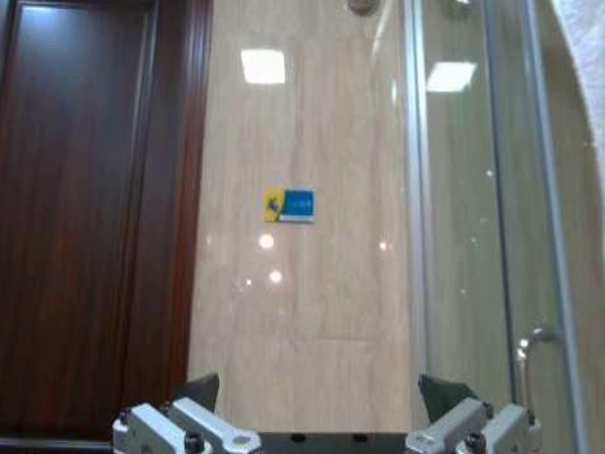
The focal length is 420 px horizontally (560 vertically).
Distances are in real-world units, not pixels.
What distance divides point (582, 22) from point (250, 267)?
2.262ft

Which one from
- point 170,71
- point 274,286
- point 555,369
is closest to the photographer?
point 555,369

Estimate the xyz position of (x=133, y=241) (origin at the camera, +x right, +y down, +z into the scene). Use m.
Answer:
(-0.413, 0.028, 1.017)

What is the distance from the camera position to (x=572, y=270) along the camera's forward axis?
490 mm

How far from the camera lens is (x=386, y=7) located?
110.0 cm

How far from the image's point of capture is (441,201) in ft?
3.015

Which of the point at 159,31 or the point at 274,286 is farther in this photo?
the point at 159,31

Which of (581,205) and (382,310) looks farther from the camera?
(382,310)

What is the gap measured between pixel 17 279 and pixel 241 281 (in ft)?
1.829

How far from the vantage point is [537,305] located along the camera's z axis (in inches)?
20.43

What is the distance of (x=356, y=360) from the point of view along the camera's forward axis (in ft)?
2.927

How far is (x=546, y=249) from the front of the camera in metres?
0.519

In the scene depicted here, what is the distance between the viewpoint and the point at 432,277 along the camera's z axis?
0.895m

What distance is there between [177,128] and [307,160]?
354 millimetres

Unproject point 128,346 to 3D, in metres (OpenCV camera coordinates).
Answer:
(-0.404, 0.207, 0.957)

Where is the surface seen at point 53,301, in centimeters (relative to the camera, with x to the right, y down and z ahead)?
(-59.3, 13.3, 98.2)

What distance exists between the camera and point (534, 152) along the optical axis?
551mm

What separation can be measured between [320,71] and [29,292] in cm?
80.9

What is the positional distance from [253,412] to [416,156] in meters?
0.561

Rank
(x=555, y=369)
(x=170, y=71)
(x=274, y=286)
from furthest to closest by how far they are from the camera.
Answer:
(x=170, y=71)
(x=274, y=286)
(x=555, y=369)

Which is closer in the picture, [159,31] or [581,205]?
[581,205]

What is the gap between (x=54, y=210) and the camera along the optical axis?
1.036 m

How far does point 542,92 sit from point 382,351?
50.6 centimetres
